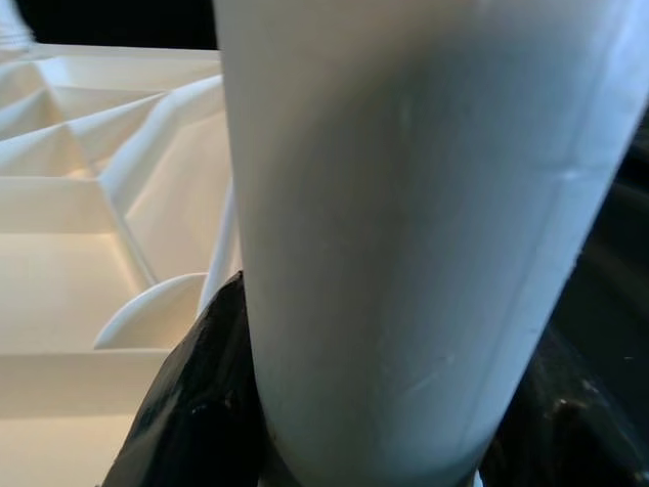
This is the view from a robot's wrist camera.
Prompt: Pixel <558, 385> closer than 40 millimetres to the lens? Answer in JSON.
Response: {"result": false}

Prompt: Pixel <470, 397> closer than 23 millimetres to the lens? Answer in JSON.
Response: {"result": false}

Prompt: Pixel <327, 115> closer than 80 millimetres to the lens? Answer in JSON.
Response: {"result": true}

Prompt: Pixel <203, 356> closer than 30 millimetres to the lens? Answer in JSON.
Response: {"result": false}

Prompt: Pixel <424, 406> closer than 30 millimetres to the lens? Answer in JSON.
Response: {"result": false}

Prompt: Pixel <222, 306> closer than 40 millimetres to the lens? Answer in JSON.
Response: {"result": false}

